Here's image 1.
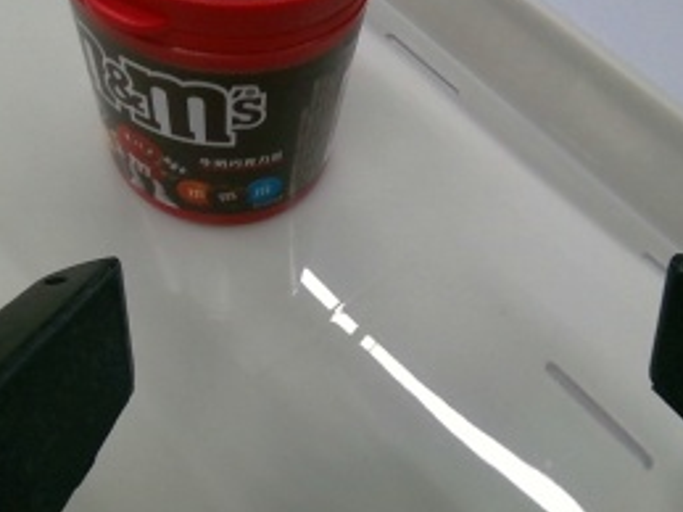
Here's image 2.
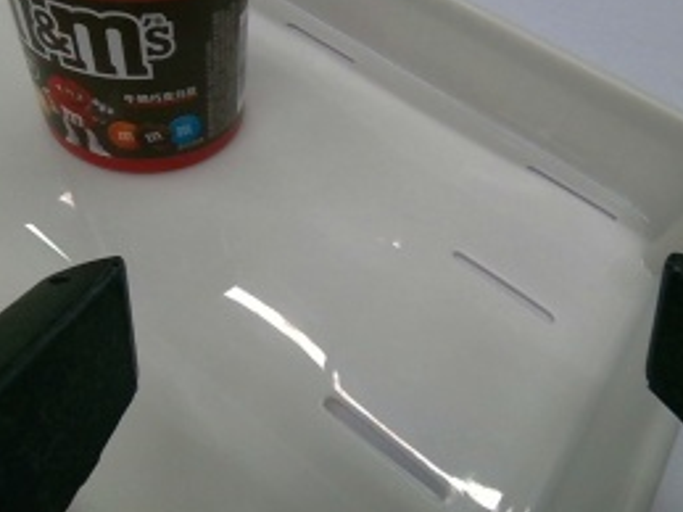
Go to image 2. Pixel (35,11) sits 13.7 centimeters from the camera.
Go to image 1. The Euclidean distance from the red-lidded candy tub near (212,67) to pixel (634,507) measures 14.5 centimeters.
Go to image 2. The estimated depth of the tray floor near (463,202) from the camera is 19.6 centimeters.
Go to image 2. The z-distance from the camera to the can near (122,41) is 13.9 centimeters.
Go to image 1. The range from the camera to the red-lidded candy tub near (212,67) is 10.8 centimeters.
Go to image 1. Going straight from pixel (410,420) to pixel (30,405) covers 10.1 centimeters.
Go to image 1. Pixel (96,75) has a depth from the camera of 12.4 centimeters.
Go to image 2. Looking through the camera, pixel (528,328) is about 17.0 centimeters away.
